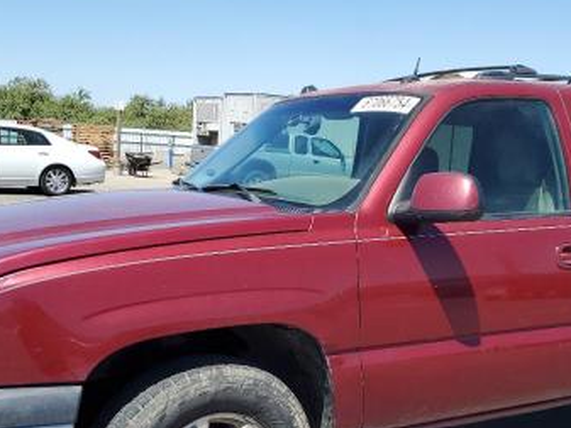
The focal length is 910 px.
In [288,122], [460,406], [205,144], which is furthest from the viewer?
[205,144]

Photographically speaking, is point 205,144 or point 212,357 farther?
point 205,144

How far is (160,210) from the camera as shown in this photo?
11.6 ft

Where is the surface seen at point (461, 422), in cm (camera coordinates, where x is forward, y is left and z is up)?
(373, -74, -87)

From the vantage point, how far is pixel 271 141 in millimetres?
4369

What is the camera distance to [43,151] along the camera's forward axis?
2008 cm

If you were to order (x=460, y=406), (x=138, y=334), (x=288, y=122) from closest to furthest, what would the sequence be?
(x=138, y=334), (x=460, y=406), (x=288, y=122)

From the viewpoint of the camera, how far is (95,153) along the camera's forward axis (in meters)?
21.9

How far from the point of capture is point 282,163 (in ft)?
13.5

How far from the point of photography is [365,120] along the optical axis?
395 centimetres

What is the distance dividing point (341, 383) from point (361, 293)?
1.14 ft

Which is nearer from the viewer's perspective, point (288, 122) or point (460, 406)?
point (460, 406)

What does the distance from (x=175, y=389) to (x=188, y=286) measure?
35 centimetres

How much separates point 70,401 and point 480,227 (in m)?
1.75

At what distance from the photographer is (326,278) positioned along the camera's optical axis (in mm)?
3324

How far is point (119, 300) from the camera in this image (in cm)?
299

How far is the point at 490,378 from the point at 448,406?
8.7 inches

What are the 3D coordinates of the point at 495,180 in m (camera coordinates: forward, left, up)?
(3.90, -0.91, 0.15)

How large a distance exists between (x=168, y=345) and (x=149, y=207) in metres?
0.60

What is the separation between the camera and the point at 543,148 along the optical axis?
4.06 m

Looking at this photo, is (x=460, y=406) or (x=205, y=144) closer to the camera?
(x=460, y=406)

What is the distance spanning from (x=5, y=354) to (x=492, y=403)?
6.49 feet

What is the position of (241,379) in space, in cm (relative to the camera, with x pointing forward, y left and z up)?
(318, 15, -58)
